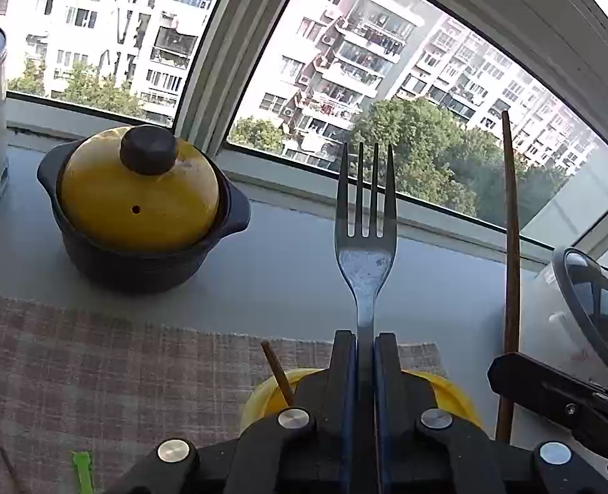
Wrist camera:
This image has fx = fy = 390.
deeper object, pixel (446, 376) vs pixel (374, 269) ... pixel (446, 376)
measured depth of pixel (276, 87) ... 443 mm
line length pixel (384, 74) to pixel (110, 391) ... 452 mm
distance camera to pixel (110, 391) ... 258 mm
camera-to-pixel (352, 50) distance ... 414 mm
